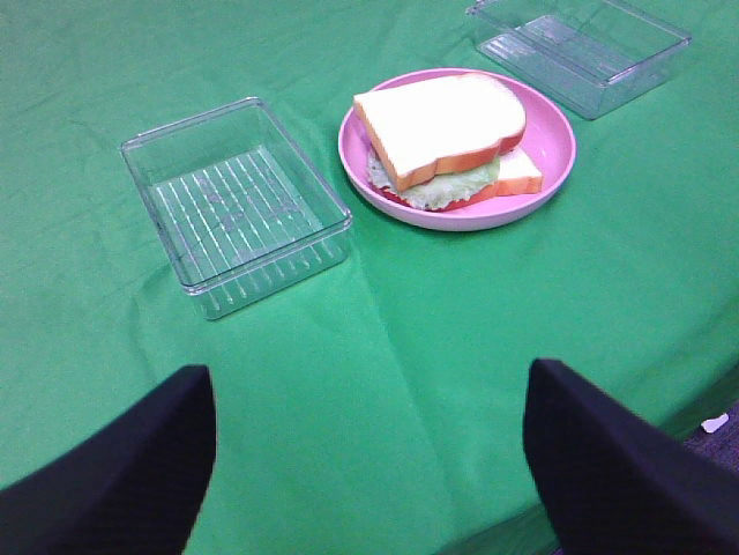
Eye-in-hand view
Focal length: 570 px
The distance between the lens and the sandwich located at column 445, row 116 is 50.1 cm.
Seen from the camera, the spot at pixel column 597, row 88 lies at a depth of 54.4 cm.
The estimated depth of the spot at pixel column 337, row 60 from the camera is 66.0 cm.
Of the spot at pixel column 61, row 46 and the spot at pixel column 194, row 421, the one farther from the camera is the spot at pixel column 61, row 46.
